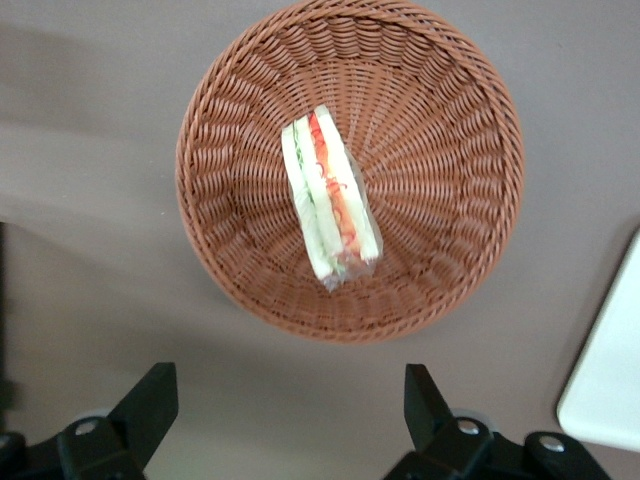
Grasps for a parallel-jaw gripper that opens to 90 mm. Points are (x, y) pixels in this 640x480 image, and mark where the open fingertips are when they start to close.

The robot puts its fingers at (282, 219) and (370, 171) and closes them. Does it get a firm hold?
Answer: Yes

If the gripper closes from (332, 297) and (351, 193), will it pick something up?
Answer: No

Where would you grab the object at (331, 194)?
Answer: [[289, 225], [379, 196]]

